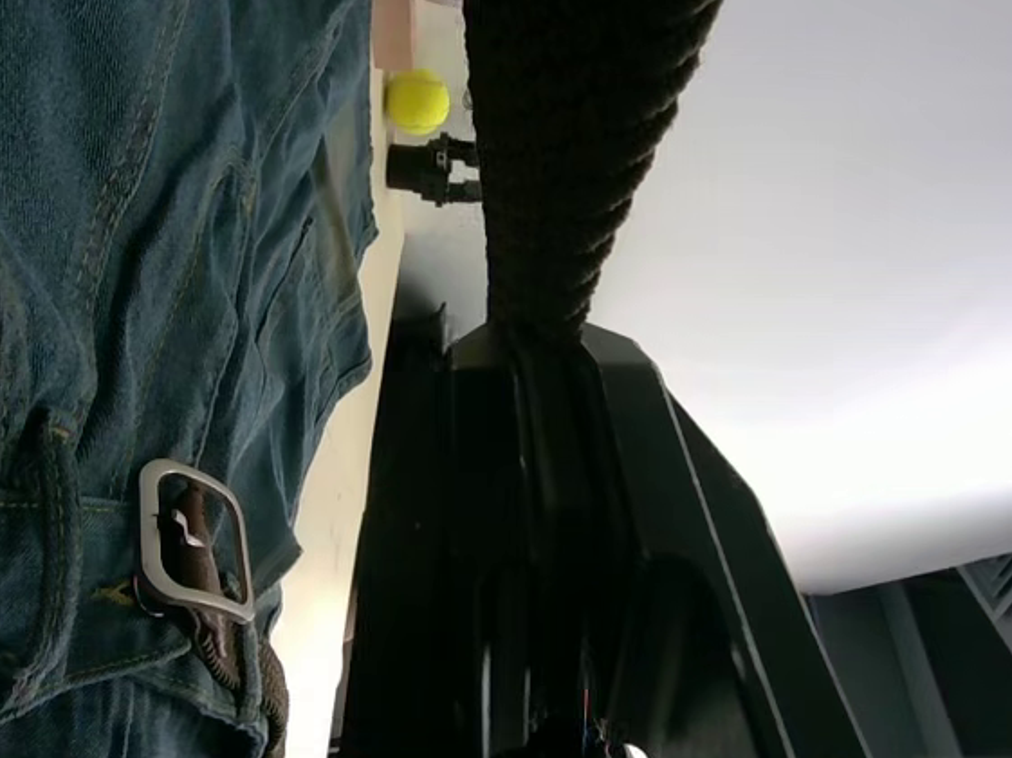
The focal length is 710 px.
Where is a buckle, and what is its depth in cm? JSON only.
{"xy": [165, 587], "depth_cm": 19.1}
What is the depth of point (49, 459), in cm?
15.1
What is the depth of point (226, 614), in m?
0.213
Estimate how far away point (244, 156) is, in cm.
24.6
